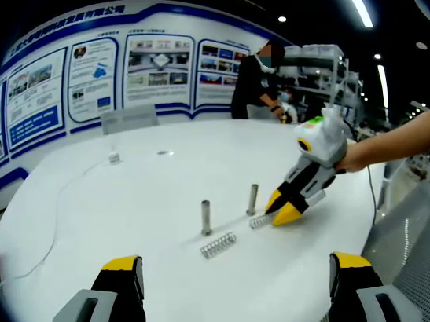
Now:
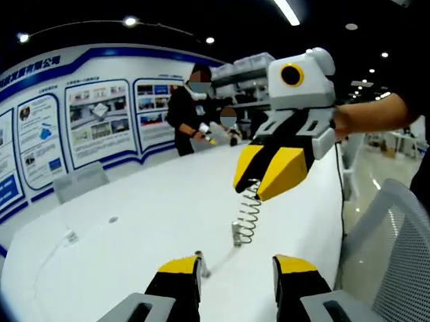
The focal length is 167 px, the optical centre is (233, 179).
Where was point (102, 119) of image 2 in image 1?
[161, 69]
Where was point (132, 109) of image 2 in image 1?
[193, 66]
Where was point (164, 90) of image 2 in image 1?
[229, 55]
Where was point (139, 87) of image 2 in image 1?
[204, 47]
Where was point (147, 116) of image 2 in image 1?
[207, 76]
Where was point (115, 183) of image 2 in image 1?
[168, 126]
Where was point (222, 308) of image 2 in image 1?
[261, 244]
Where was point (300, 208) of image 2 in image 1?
[342, 188]
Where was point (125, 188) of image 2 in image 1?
[177, 132]
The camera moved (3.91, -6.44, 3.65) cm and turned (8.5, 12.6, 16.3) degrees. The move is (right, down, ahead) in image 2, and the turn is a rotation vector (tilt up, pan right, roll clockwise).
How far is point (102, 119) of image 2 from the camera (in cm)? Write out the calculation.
In image 1: (161, 69)
Lens distortion: too large to triangulate
Depth by eye: about 150.6 cm
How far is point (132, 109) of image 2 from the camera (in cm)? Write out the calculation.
In image 1: (193, 66)
Lens distortion: too large to triangulate
Depth by eye: about 182.7 cm
